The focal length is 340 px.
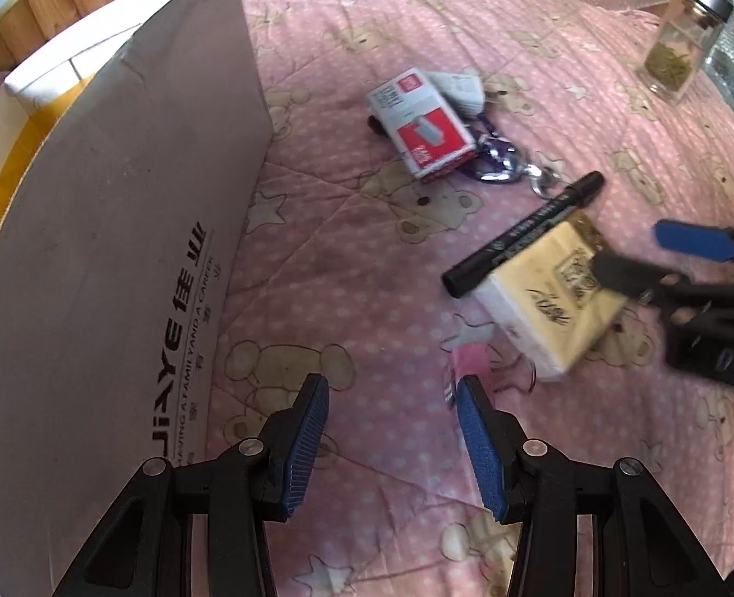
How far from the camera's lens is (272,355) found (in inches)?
5.82

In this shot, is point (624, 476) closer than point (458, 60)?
Yes

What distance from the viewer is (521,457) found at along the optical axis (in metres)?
0.07

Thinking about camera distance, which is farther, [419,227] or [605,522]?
[419,227]

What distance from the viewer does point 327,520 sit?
4.84 inches

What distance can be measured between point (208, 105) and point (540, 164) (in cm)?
18.9

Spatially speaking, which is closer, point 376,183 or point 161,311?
point 161,311

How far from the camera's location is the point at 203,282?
138 millimetres

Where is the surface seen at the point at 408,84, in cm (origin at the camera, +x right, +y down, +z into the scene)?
(2.2, -12.5, 16.7)

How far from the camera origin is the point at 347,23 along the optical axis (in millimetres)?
244

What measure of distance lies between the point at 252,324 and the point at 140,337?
0.06 m

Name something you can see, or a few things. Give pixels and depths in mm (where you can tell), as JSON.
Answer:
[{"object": "cardboard box", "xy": [120, 260], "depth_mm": 82}, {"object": "eraser", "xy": [471, 355], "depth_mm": 144}, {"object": "glass jar", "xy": [684, 41]}]

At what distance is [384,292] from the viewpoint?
0.513ft

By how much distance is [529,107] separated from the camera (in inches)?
7.90

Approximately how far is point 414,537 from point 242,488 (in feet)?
0.31

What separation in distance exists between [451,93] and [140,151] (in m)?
0.18

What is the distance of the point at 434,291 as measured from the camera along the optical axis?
0.511 feet

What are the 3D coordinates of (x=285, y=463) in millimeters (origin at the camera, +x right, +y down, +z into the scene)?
(-20, 41, 75)
